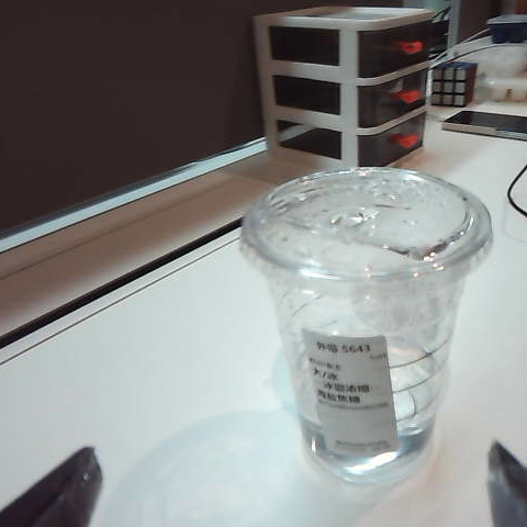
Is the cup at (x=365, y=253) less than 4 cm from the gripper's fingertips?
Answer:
no
